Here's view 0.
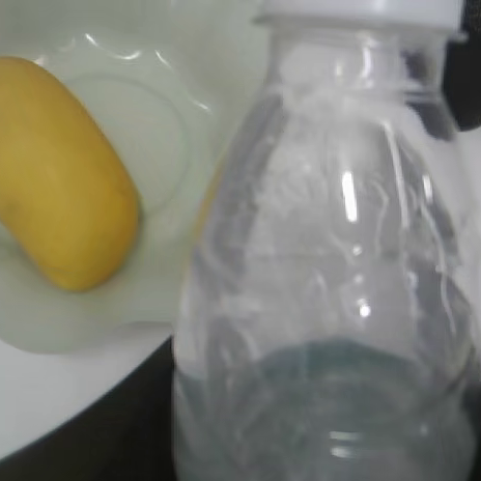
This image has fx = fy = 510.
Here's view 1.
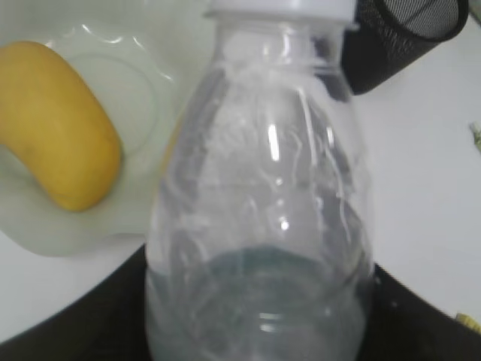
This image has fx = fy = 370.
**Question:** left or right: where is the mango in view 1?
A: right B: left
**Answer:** B: left

